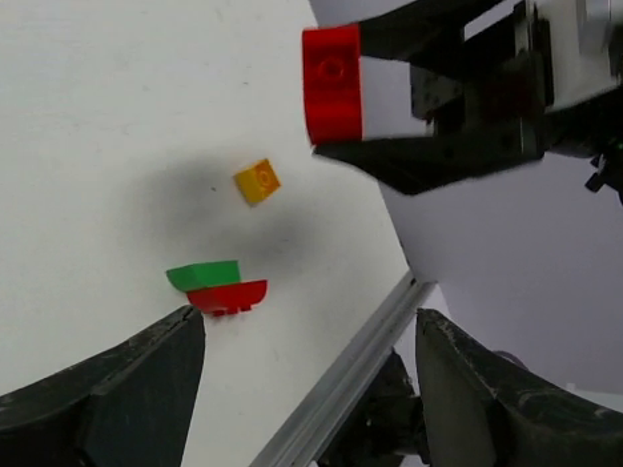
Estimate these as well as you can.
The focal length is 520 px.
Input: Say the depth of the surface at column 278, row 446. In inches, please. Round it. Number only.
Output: 18
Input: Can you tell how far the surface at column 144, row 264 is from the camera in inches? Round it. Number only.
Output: 15
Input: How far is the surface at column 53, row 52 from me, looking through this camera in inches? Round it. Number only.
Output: 15
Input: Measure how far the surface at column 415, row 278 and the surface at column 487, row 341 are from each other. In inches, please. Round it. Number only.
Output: 6
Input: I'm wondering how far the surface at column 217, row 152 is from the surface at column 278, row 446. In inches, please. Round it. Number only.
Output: 11
